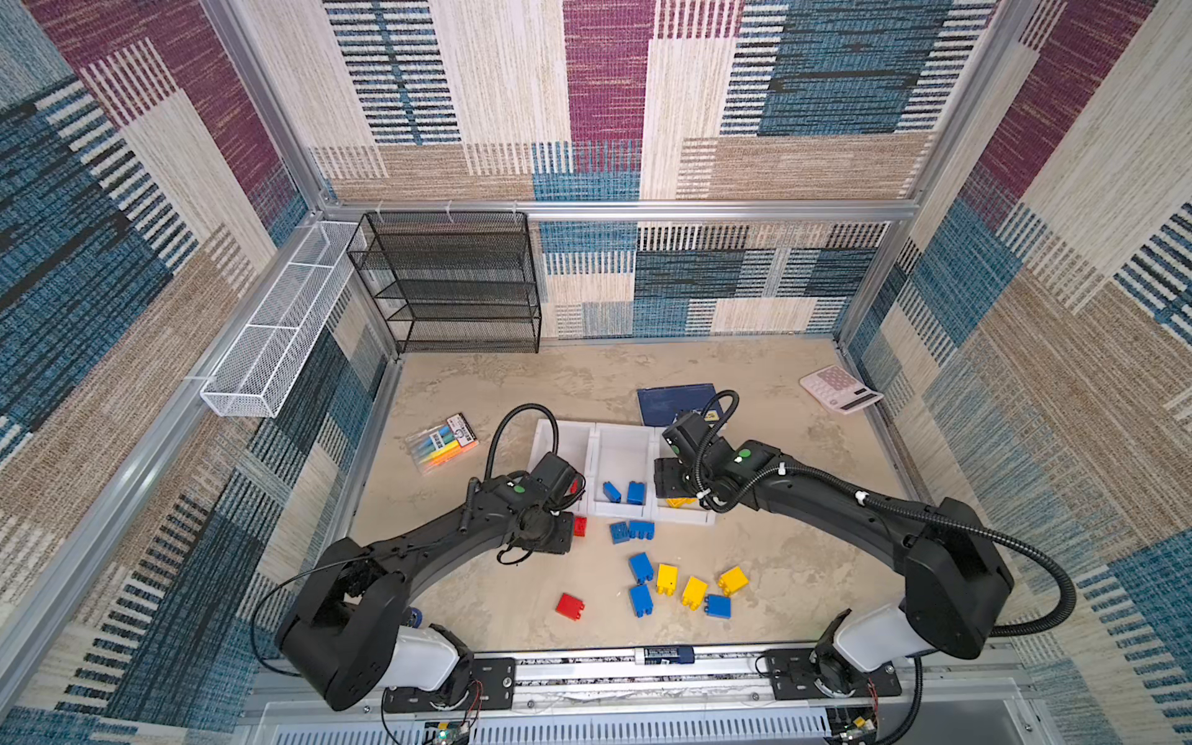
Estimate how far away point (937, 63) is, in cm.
78.3
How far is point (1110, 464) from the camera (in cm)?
61.4
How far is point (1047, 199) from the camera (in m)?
0.686
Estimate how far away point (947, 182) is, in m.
0.893
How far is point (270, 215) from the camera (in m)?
0.823
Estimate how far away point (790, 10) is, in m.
0.717
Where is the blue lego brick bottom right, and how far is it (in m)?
(721, 606), 0.817 m
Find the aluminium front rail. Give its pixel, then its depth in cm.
(719, 686), 74.8 cm
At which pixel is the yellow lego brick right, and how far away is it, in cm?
(734, 581), 82.8 cm
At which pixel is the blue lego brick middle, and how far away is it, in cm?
(640, 564), 85.6 cm
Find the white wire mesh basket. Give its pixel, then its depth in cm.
(252, 374), 71.8 cm
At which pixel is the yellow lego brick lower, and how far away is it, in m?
(696, 590), 0.811 m
